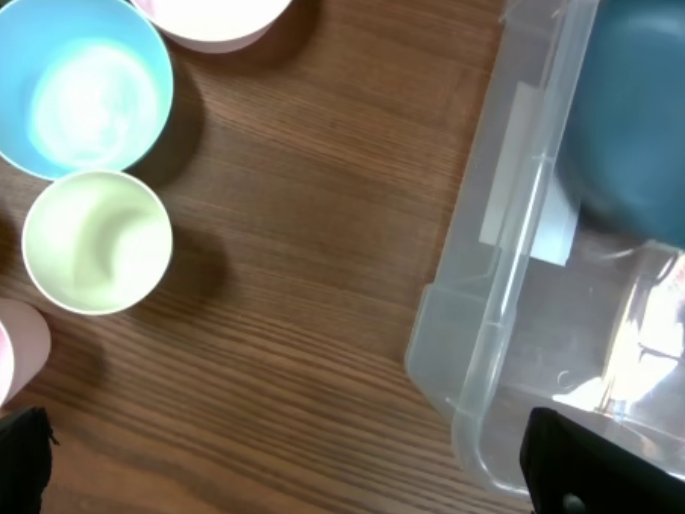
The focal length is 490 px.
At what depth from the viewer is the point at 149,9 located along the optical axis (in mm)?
326

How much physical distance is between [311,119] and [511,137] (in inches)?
5.79

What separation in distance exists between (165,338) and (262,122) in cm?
16.6

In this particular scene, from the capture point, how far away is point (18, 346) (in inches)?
10.48

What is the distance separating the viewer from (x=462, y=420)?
0.746 ft

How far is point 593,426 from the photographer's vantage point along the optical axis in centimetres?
38.9

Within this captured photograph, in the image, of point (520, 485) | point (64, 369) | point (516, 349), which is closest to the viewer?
point (520, 485)

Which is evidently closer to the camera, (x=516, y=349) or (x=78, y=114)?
(x=78, y=114)

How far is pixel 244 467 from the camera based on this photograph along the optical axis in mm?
338

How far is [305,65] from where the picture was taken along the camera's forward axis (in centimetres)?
35.2

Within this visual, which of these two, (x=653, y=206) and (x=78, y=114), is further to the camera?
(x=653, y=206)

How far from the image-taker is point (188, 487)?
1.085 ft

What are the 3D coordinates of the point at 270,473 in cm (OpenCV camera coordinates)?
(-5.1, 15.3, 34.2)

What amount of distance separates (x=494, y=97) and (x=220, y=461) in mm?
328

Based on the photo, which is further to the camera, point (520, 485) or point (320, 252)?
point (320, 252)

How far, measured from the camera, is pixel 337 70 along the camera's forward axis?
1.168 ft

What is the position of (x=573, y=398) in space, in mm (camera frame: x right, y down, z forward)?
(172, 106, 386)

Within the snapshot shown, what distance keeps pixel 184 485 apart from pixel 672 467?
366mm

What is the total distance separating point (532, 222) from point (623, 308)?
0.21 meters

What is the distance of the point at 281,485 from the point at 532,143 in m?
0.27

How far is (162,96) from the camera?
0.30 meters

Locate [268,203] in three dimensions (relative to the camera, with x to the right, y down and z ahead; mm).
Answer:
(-52, -37, 345)

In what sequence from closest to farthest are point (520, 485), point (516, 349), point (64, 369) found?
point (520, 485), point (64, 369), point (516, 349)
